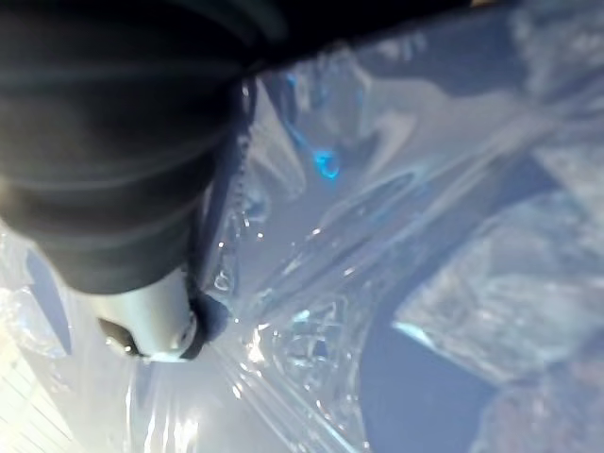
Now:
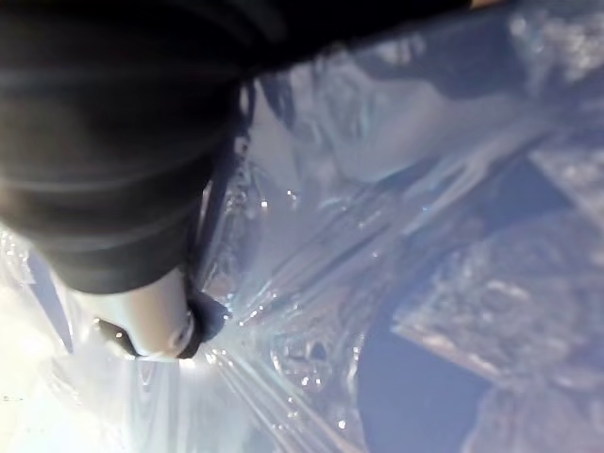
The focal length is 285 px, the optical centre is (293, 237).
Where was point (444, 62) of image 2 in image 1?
moved
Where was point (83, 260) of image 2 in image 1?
on the gripper
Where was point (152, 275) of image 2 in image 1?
on the gripper
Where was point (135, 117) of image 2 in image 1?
on the gripper
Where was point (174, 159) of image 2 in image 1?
on the gripper
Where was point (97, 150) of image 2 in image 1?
on the gripper
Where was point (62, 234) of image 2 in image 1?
on the gripper
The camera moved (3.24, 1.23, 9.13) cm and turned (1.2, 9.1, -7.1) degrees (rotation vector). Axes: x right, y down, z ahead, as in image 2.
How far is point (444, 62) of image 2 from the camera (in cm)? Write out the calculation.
Same point in image 1: it moved, so can't triangulate
Depth by eye ≈ 7.2 cm
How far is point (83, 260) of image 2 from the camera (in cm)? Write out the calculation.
Same point in image 1: it moves with the camera, so can't triangulate
Depth by eye ≈ 8.9 cm
